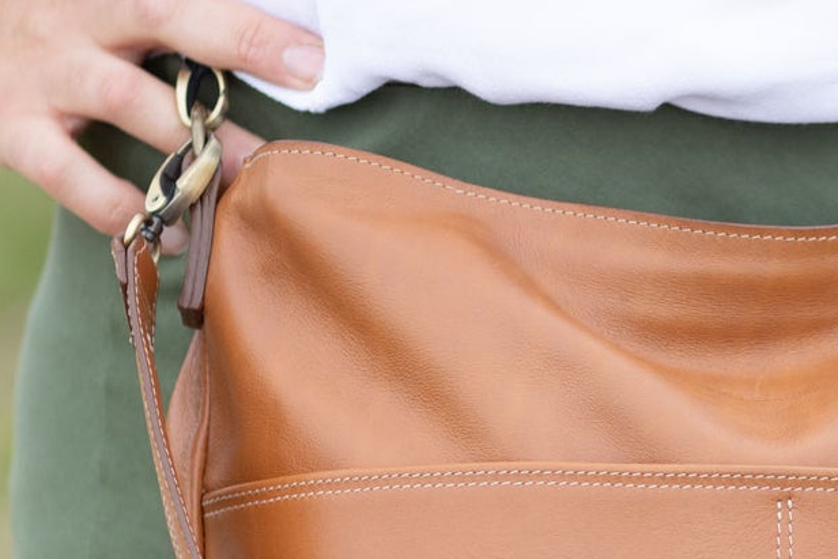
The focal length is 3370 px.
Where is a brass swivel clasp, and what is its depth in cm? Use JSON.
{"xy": [185, 157], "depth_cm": 98.6}
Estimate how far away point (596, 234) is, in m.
0.945
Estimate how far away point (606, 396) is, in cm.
93.3
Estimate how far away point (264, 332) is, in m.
0.951
